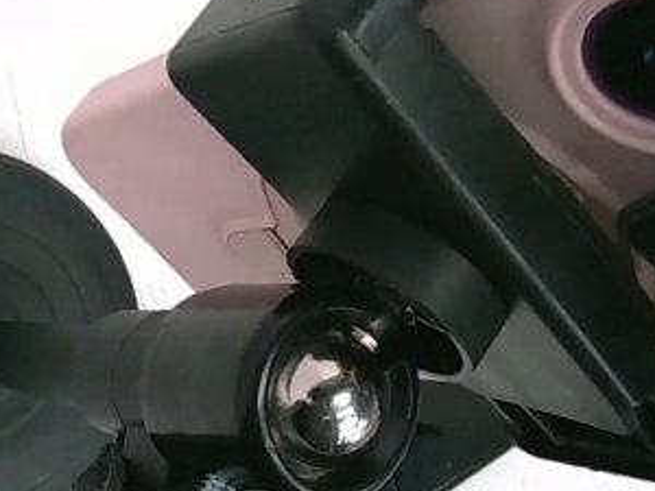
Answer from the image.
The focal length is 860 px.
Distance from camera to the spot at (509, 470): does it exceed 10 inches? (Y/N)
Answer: Y.
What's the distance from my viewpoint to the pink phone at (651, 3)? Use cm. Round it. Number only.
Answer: 9
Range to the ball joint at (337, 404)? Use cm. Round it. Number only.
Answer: 11
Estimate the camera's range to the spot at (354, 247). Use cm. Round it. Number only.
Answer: 11
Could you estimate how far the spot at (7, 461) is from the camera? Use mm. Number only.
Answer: 237
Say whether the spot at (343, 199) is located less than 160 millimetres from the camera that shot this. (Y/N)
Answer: Y.
